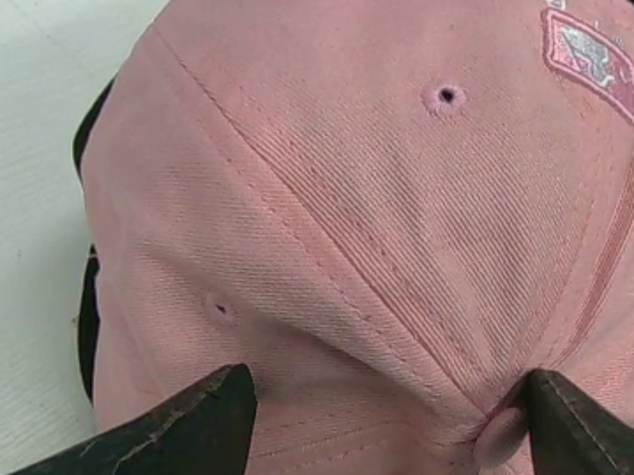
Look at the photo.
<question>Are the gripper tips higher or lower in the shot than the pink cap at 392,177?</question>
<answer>lower</answer>
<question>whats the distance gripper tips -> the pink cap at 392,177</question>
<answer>~1.8 inches</answer>
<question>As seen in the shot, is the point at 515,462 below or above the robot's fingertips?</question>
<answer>below</answer>
